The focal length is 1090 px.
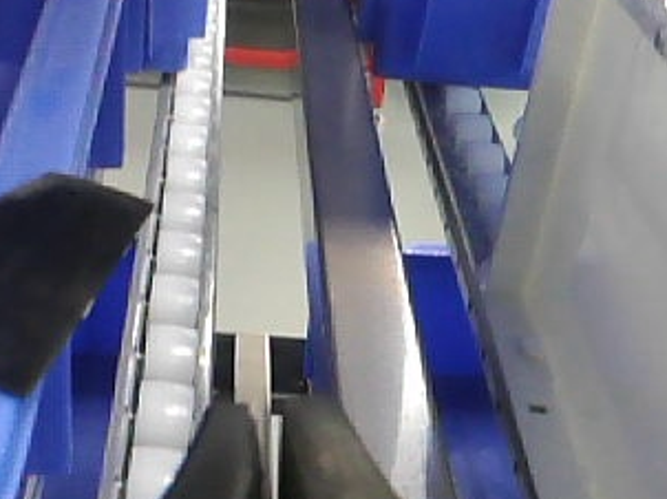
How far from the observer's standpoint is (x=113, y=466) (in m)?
0.386

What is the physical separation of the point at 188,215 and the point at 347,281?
0.387 ft

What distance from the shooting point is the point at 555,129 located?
0.420 metres

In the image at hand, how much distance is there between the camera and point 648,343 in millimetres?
339

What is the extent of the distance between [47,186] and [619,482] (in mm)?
223

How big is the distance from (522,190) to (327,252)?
8.5 cm

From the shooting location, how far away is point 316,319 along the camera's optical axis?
48.5 cm

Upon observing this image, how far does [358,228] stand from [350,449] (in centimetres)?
38.7

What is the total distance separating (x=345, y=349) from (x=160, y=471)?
82 mm

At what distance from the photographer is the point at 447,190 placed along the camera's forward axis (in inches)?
24.26

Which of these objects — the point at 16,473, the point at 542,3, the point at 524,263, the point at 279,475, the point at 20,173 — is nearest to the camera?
the point at 279,475

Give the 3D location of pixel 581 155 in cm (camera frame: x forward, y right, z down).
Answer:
(39.7, 8.9, -3.4)

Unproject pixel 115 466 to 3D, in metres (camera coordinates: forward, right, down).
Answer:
(0.388, -0.077, 0.077)

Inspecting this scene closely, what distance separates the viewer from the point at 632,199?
13.89 inches

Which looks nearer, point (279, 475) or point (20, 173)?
point (279, 475)

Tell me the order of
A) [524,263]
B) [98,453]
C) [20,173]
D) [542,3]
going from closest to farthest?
[20,173] < [98,453] < [524,263] < [542,3]

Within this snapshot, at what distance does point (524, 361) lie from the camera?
44.7cm

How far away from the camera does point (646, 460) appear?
13.37 inches

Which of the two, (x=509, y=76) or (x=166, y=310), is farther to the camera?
(x=509, y=76)

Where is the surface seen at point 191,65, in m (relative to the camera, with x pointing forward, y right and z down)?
(0.673, -0.089, -0.115)

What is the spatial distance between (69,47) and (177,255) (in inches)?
9.55

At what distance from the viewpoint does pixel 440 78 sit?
2.218 feet
